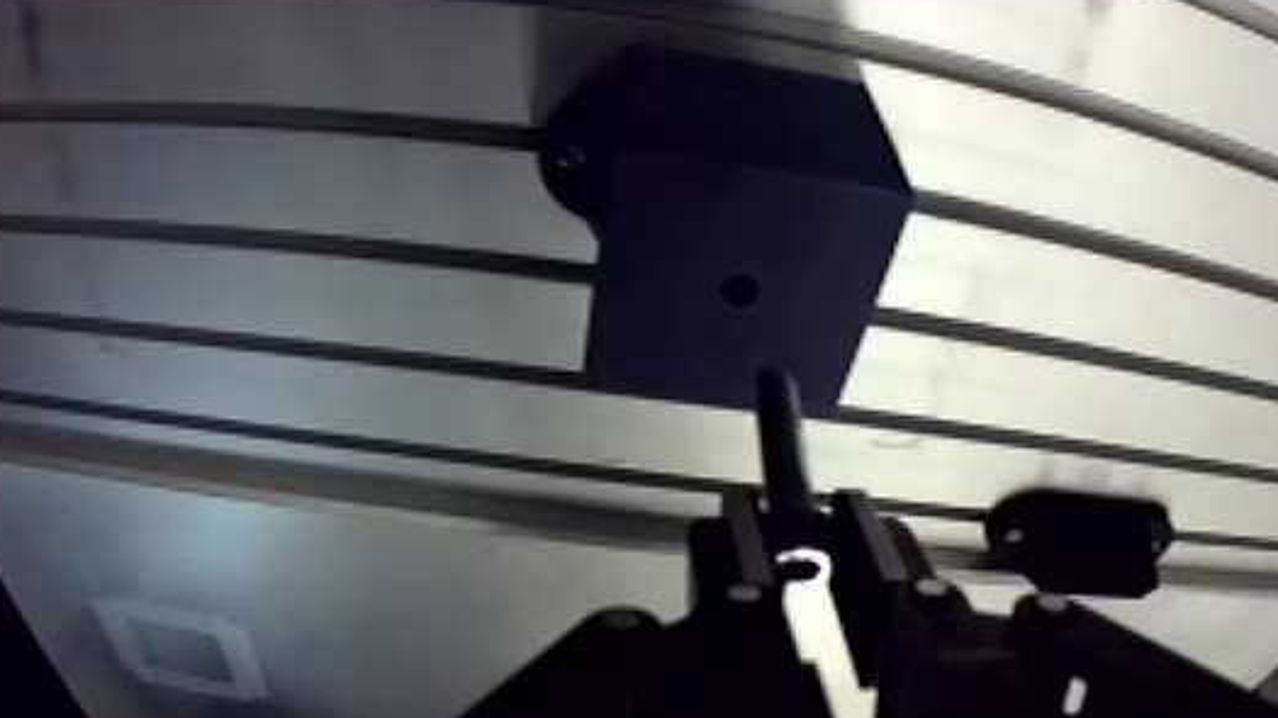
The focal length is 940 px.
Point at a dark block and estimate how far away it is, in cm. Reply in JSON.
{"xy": [741, 169], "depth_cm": 21.5}
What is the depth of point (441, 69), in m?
0.267
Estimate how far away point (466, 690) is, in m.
0.505
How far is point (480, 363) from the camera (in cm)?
35.7
